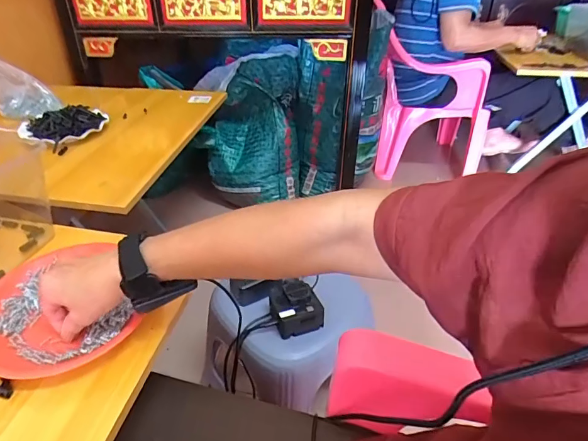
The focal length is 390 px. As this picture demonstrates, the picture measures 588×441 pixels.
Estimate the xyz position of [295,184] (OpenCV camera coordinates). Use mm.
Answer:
(4, -139, 1490)

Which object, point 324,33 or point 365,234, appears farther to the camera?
point 324,33

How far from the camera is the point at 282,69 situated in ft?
4.433

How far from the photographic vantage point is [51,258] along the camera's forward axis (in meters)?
0.488

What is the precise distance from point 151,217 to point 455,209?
3.446 feet

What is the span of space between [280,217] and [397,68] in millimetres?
1307

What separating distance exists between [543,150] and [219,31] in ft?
4.270

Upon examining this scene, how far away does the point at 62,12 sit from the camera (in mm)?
1138

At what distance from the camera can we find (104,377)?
40.3cm

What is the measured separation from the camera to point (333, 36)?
3.622 ft

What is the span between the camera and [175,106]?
3.773ft

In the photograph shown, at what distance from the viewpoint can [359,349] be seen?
429mm

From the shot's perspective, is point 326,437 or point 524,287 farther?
point 326,437

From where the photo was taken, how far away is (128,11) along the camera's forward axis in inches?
43.17

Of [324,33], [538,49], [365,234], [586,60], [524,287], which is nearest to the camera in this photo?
[524,287]

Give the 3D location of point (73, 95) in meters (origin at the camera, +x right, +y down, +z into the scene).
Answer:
(-0.685, -0.387, 1.154)

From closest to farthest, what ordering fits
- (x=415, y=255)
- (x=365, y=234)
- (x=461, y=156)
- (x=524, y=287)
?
(x=524, y=287)
(x=415, y=255)
(x=365, y=234)
(x=461, y=156)

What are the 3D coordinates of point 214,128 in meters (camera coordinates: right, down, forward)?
(-0.289, -0.334, 1.396)

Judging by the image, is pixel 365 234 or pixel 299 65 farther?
pixel 299 65

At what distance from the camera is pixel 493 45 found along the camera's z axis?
138.6 centimetres

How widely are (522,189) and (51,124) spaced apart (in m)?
0.879

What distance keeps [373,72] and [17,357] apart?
1229 millimetres

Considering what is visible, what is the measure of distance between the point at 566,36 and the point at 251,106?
1217 millimetres
